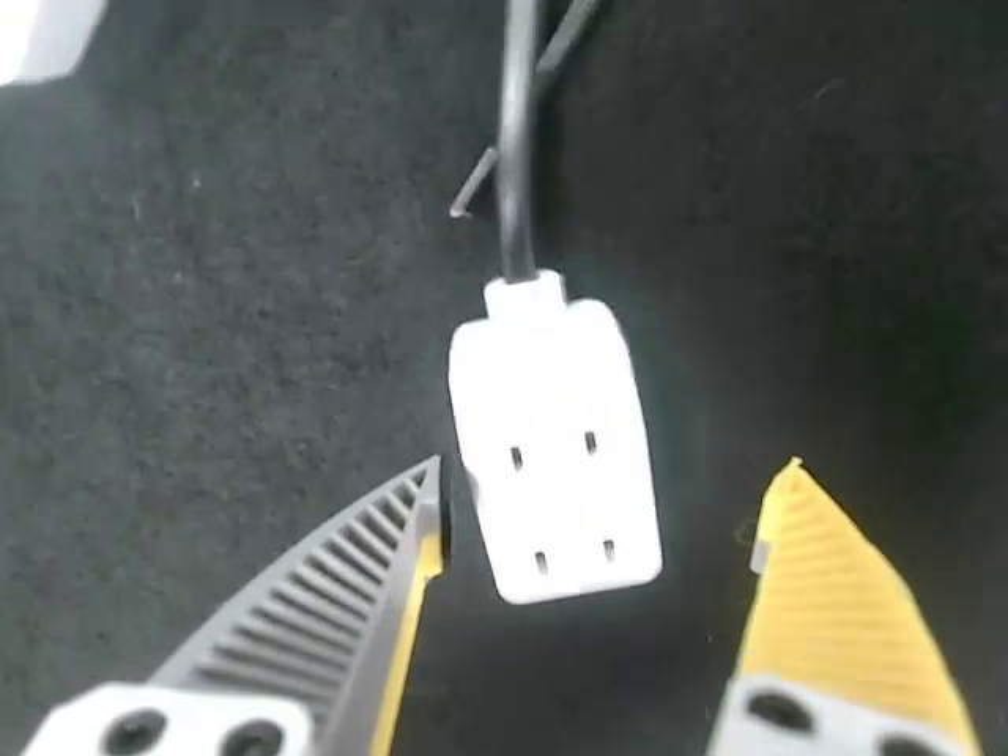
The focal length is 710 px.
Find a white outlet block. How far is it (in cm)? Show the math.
Pixel: (556, 457)
Edges: (522, 284), (582, 594)
Span in pixels = √((582 - 522)² + (594 - 284)²) = 316 px
Real span ≈ 5.0 cm
Distance = focal length × real span / span in pixels = 710 × 5.0 / 316 = 11.2 cm
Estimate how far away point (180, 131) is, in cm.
11.5
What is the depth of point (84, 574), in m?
0.152
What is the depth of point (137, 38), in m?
0.109
